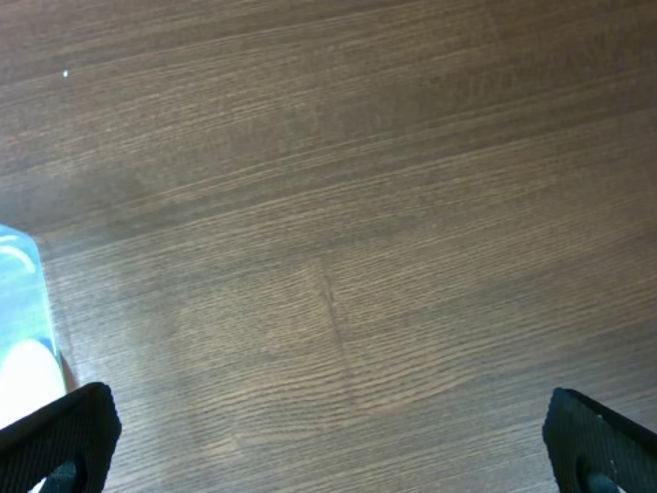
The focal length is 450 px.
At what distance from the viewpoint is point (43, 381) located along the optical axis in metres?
0.265

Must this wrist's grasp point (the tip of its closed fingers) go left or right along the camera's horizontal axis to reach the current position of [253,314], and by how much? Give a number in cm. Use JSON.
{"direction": "left", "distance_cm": 4.6}

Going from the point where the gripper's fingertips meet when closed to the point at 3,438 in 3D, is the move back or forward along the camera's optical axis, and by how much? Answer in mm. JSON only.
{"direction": "back", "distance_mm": 28}

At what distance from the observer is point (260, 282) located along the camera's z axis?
280mm

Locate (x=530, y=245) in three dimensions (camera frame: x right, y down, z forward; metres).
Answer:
(0.130, 0.000, 0.283)

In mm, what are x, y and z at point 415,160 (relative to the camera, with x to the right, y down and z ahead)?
(58, -57, 294)

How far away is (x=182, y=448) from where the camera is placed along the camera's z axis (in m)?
0.262

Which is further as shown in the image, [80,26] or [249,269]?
[80,26]

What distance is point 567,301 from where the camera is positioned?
276mm

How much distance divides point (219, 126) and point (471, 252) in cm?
18.6

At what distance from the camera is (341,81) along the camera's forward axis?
30.5 cm

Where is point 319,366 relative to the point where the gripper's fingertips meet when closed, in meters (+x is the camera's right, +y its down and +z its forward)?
(-0.005, 0.038, 0.175)

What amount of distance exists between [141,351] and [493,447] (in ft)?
0.719

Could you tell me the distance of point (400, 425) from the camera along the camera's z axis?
0.264 meters

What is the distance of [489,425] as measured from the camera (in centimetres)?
26.3

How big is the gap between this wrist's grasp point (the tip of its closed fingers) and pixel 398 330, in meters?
0.185

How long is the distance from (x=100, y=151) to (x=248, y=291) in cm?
13.9

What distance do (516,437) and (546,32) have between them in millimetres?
274

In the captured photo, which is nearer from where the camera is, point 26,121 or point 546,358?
point 546,358

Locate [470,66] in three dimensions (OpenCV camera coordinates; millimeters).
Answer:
(99, -125, 307)

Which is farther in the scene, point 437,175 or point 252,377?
point 437,175

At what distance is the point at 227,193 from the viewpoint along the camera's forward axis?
291 millimetres

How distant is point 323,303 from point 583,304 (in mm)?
163

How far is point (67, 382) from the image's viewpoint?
26.9cm

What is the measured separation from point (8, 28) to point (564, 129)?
0.396 metres
